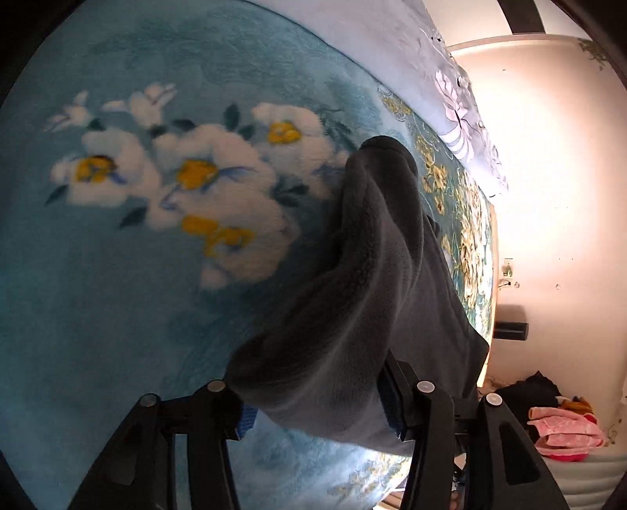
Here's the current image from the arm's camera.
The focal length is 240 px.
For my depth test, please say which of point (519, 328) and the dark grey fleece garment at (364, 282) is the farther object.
point (519, 328)
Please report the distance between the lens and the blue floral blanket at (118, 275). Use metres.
0.098
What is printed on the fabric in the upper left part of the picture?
White flowers with yellow centres
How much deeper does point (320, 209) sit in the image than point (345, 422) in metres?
0.095
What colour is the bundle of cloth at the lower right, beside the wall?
The bundle is mostly pink, with some black and orange cloth by it.
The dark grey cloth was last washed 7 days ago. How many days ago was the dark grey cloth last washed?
The dark grey cloth was last washed 7 days ago.
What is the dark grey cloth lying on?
The dark grey cloth is lying on a blue floral blanket.
